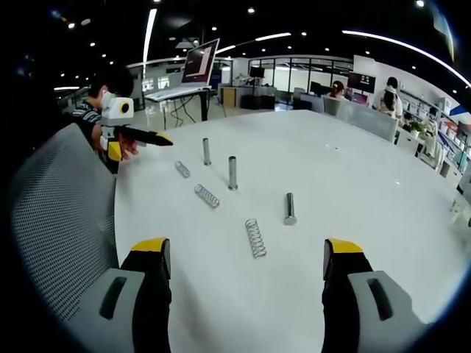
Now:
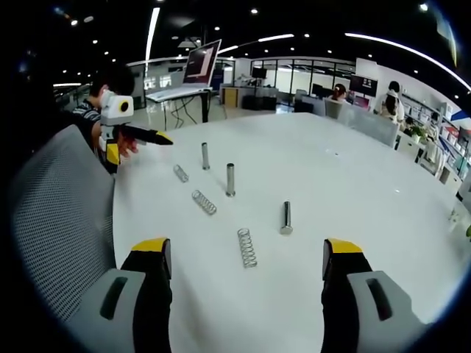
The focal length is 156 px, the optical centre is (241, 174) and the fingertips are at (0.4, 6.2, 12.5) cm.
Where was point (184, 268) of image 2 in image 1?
[184, 267]
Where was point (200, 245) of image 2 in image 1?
[204, 239]
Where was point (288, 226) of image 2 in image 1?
[291, 216]
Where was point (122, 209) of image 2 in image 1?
[123, 207]
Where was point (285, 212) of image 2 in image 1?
[288, 203]
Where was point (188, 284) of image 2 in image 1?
[188, 283]
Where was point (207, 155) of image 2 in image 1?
[208, 151]
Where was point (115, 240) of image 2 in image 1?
[116, 238]
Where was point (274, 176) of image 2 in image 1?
[276, 169]
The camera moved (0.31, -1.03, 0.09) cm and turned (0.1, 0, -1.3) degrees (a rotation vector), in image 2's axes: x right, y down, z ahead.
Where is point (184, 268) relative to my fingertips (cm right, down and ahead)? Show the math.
In image 1: (184, 267)
Lens distortion: too large to triangulate
Depth by eye ≈ 15.0 cm
Right of the camera ≈ -6.7 cm
Down from the camera ≈ 11.1 cm
Offset = (right, down, depth) − fingertips = (-6.7, 11.1, 15.0) − (0.4, 6.2, 12.5) = (-7.1, 4.9, 2.5) cm
Is that point where the fingertips would close? no
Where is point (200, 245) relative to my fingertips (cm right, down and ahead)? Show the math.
In image 1: (204, 239)
Lens distortion: small
Without the rotation = (204, 239) rotated by (-0.1, 0, 1.3) degrees = (203, 238)
Parallax in y = 238 − 245 = -7 px, too small to triangulate
Depth by eye ≈ 18.0 cm
Right of the camera ≈ -5.2 cm
Down from the camera ≈ 9.2 cm
Offset = (right, down, depth) − fingertips = (-5.2, 9.2, 18.0) − (0.4, 6.2, 12.5) = (-5.6, 3.0, 5.5) cm
Is that point where the fingertips would close? no
